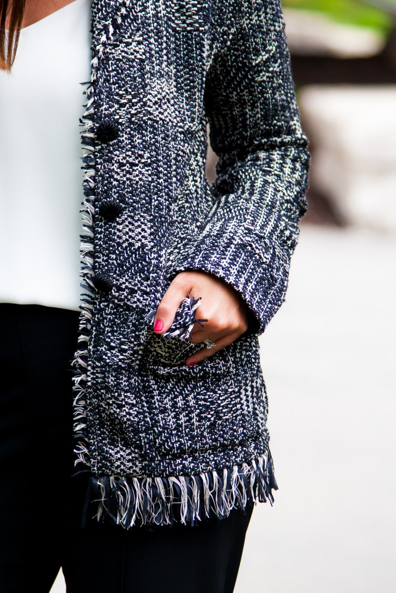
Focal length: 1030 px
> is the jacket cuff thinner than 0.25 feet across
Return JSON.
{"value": false}
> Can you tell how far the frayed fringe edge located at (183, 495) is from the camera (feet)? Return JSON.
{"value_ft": 4.0}
